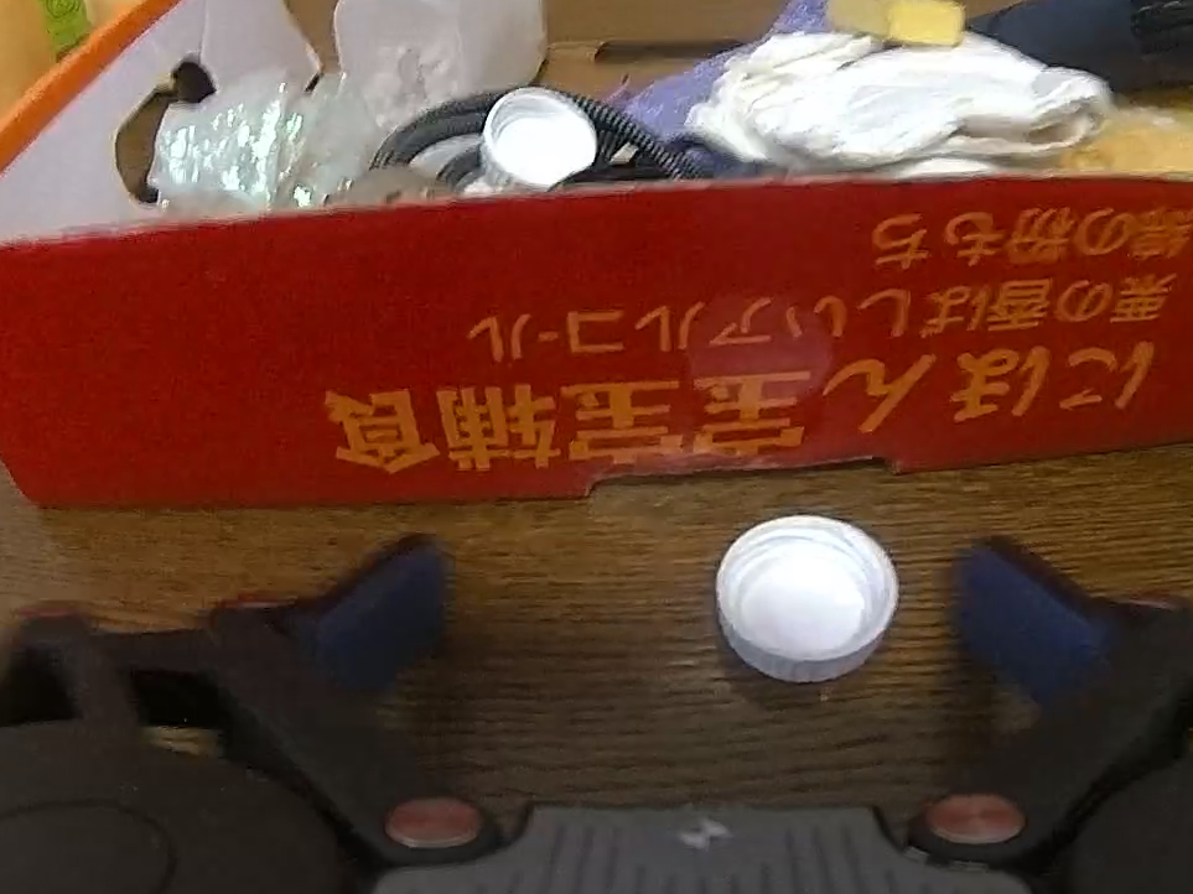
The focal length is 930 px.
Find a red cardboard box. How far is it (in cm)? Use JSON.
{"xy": [592, 352], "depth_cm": 14.8}
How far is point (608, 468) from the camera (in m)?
0.168
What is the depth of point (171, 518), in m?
0.167
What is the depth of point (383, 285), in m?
0.135
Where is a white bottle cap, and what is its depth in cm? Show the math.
Position in the image: (808, 599)
Endpoints: (715, 599), (898, 599)
Size in pixels = 898 - 715 = 183 px
True size ≈ 3.0 cm
Distance = focal length × true size / size in pixels = 930 × 3.0 / 183 = 15.2 cm
